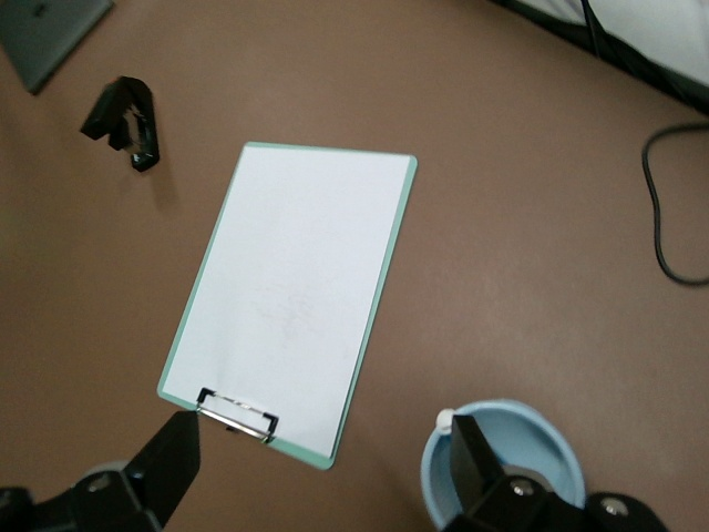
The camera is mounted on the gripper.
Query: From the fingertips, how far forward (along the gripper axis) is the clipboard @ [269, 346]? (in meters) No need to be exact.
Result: Looks like 0.26 m.
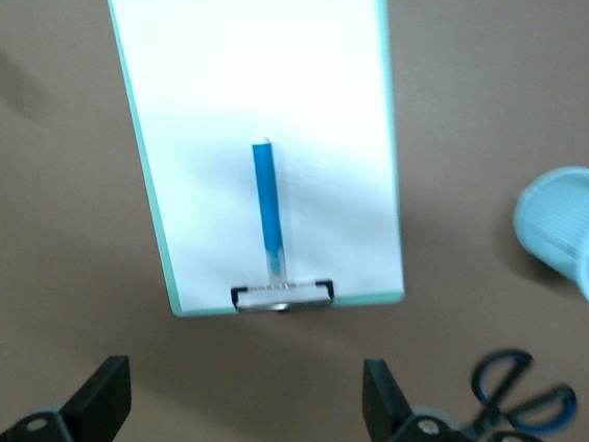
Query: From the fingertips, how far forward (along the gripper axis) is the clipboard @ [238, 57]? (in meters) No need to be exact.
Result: Looks like 0.19 m.
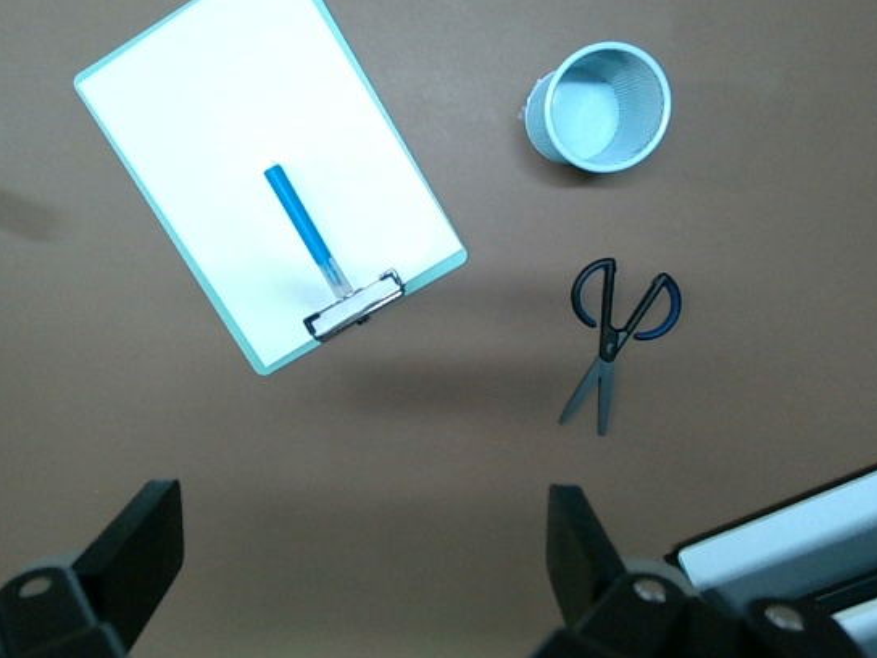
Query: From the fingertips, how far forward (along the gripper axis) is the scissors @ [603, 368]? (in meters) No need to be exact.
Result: Looks like 0.39 m.
